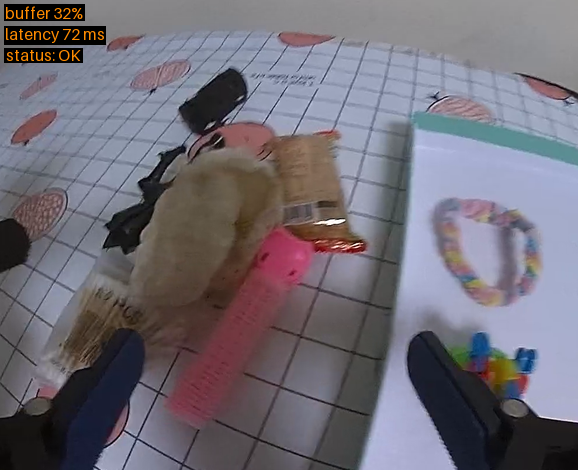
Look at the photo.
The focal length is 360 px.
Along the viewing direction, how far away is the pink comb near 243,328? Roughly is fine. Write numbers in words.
One hundred sixty-four millimetres
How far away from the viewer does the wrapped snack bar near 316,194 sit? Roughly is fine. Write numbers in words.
Two hundred seven millimetres
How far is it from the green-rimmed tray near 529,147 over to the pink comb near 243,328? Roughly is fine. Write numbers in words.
Two hundred forty millimetres
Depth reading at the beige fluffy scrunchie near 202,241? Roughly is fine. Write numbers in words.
One hundred fifty-nine millimetres
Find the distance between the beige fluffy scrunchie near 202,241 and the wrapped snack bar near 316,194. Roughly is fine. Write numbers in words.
Seventy-seven millimetres
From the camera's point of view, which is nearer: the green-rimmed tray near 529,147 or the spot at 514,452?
The spot at 514,452
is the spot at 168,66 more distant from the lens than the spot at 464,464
Yes
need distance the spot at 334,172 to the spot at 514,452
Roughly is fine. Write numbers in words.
One hundred eighty-nine millimetres
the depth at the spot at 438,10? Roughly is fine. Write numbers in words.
Three hundred thirty-eight millimetres
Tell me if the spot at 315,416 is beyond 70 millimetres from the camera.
Yes
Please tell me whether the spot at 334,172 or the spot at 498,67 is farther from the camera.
The spot at 498,67
